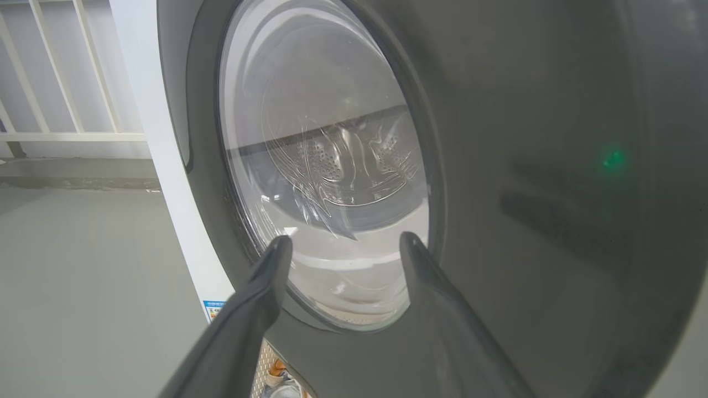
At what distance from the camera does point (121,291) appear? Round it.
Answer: It's 70 cm away.
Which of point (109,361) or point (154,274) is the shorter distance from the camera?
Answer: Point (109,361) is closest.
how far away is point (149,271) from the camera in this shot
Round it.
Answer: It's 77 cm away.
